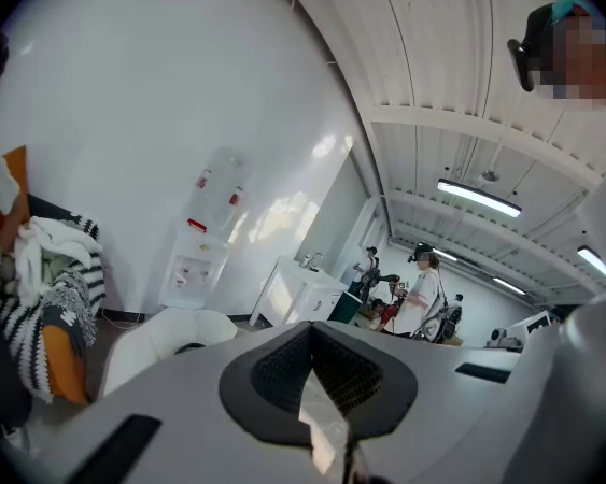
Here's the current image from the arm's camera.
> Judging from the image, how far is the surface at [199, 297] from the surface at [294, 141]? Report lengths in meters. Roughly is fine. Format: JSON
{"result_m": 1.35}
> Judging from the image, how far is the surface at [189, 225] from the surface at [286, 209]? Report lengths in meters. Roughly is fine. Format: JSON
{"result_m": 0.89}
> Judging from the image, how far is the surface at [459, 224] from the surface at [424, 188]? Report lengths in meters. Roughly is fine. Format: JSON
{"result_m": 1.27}
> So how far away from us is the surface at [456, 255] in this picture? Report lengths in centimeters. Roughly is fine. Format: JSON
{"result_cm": 348}
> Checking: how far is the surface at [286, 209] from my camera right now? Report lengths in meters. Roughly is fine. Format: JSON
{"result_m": 1.50}
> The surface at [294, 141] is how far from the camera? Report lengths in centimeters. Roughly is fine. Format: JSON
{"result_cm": 125}
